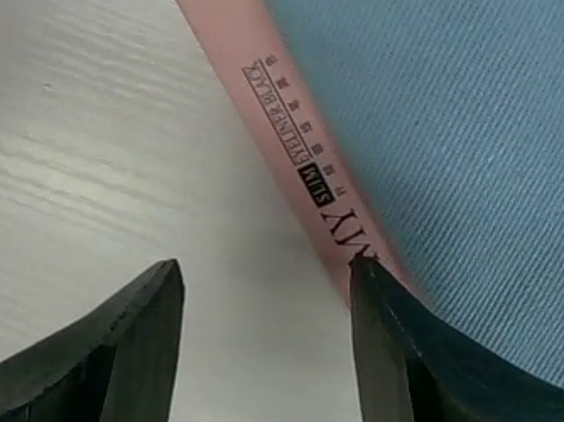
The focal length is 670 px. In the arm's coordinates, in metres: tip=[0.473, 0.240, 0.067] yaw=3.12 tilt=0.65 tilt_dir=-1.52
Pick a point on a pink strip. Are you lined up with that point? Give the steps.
Pink strip: pixel (282, 127)
Spot straight below the gripper: (277, 223)
Gap right in the image ≈ 0.002 m
Gap up in the image ≈ 0.028 m
Image right, in the arm's axes = (cos(yaw), sin(yaw)) = (cos(3.12), sin(3.12)) = (-1.000, 0.022)
Image up, in the arm's axes = (-sin(yaw), cos(yaw)) = (-0.022, -1.000)
Move = gap right * image right + gap up * image up = 0.002 * (-1.000, 0.022) + 0.028 * (-0.022, -1.000) = (-0.003, -0.028) m
New position = tip + move = (0.473, 0.240) + (-0.003, -0.028) = (0.470, 0.212) m
Length of the move = sqrt((-0.003)^2 + (-0.028)^2) = 0.028 m
Lined up (within 0.02 m)? 0.028 >= 0.02, so no
